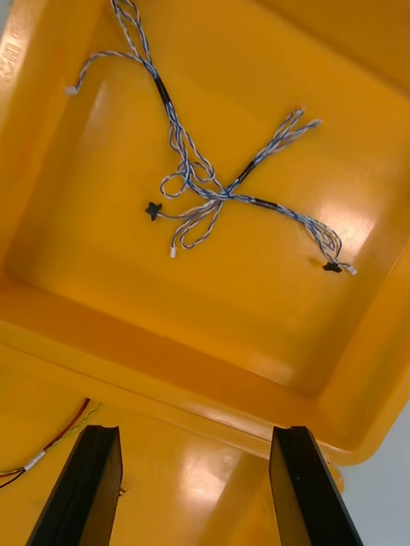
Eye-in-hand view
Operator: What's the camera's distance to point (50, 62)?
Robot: The depth is 207 millimeters.
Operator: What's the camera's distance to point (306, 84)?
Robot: The depth is 260 millimeters.
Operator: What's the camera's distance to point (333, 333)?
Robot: The depth is 306 millimeters.
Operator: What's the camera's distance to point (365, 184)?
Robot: The depth is 281 millimeters.
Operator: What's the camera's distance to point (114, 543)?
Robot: The depth is 329 millimeters.
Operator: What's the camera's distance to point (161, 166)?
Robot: The depth is 262 millimeters.
